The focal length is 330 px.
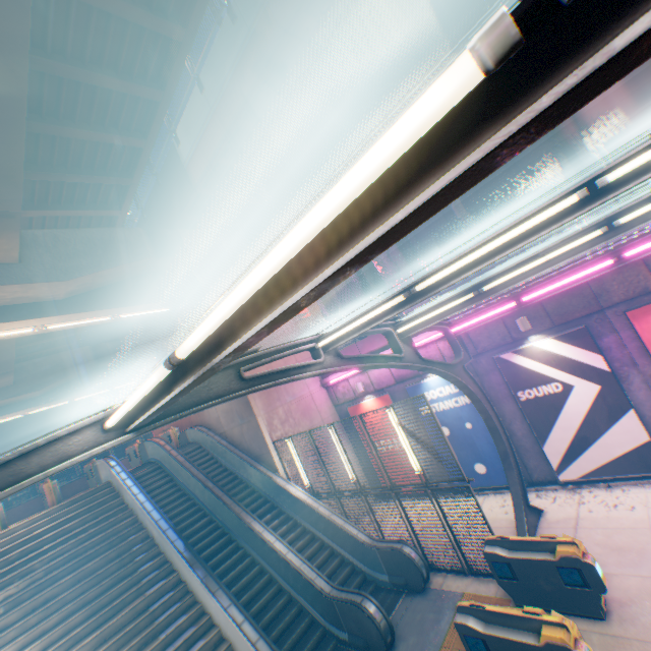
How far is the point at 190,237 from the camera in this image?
14867mm

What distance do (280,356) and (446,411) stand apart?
8.98m

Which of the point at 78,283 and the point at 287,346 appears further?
the point at 78,283

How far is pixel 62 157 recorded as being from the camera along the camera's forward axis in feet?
32.2

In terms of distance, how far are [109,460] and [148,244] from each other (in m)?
9.09

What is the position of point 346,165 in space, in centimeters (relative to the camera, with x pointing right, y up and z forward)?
(87, 668, 1356)

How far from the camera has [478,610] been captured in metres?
5.96

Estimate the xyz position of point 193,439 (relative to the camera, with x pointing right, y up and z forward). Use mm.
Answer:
(-6728, -5845, 16625)

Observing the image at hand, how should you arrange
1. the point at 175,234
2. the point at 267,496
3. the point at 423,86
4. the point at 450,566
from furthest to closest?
the point at 175,234 > the point at 267,496 > the point at 423,86 > the point at 450,566

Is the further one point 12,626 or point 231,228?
point 231,228

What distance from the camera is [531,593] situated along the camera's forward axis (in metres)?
6.96

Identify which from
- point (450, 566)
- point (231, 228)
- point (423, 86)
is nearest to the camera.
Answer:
point (450, 566)

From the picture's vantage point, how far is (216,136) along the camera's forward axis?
11.8 meters

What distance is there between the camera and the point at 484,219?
29906 mm

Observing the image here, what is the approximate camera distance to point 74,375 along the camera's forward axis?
22.3 m

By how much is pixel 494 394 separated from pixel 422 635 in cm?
704

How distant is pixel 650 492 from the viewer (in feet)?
28.2

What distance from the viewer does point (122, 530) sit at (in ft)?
36.2

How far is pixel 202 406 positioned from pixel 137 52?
30.6 ft

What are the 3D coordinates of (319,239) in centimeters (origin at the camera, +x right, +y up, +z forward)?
(-3, 40, 150)

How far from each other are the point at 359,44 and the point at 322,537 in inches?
644

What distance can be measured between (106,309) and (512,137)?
15.3 metres

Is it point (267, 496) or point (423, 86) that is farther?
point (267, 496)
